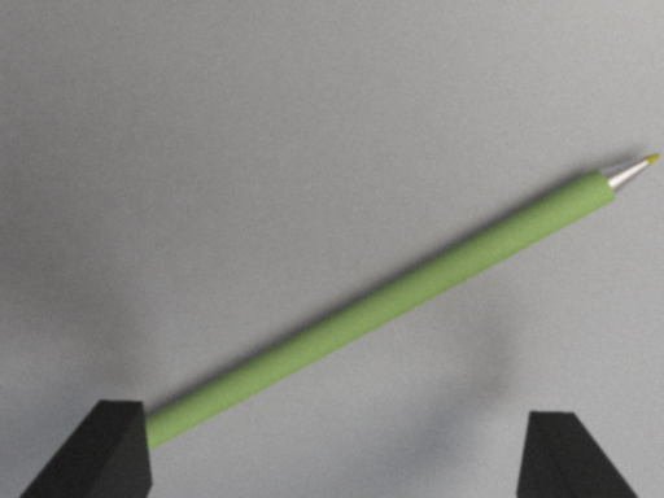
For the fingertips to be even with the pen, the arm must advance 1.5 centimeters.
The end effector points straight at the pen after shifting 1.3 centimeters right and 2.6 centimeters up.
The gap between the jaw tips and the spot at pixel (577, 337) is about 5.9 centimeters.
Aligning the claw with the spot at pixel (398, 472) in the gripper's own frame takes 1.5 centimeters right and 2.4 centimeters down.
